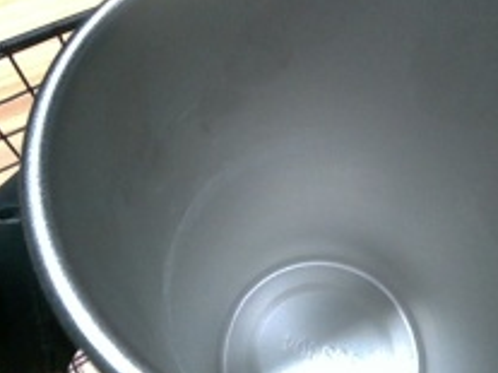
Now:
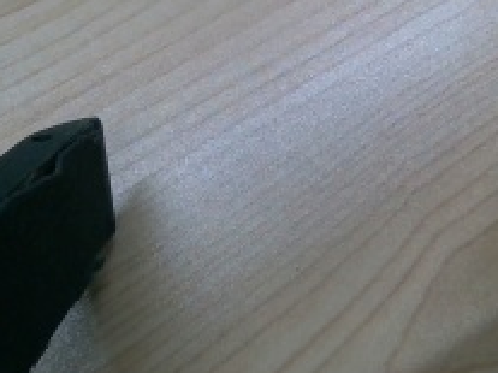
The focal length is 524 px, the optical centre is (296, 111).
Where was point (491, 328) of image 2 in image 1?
out of view
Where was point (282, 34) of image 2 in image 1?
out of view
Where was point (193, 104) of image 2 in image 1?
out of view
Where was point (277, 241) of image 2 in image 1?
out of view
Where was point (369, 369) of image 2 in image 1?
out of view
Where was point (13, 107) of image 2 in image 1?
out of view
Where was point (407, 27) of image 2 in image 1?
out of view
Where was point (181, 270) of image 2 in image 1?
out of view
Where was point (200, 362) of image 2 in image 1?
out of view
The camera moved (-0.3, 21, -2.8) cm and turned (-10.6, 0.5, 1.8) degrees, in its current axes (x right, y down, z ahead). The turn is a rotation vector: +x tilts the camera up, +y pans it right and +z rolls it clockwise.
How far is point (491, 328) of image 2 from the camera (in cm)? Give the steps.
Same point in image 1: out of view, so can't triangulate
Depth ≈ 9.1 cm
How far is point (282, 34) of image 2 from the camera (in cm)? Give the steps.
Same point in image 1: out of view, so can't triangulate
Depth ≈ 11.9 cm
